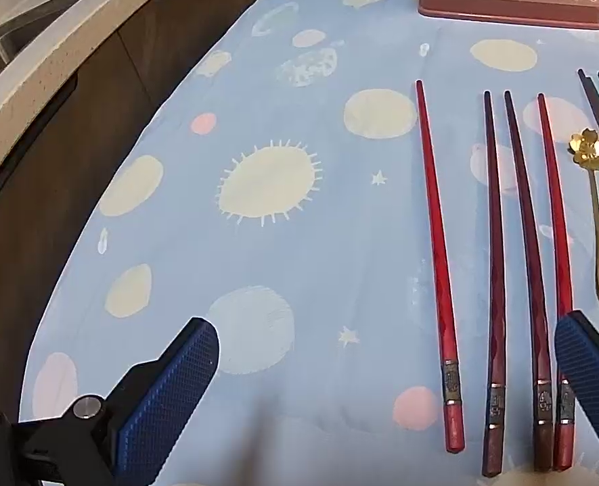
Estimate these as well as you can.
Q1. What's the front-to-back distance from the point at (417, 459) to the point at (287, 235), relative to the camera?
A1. 7.7 cm

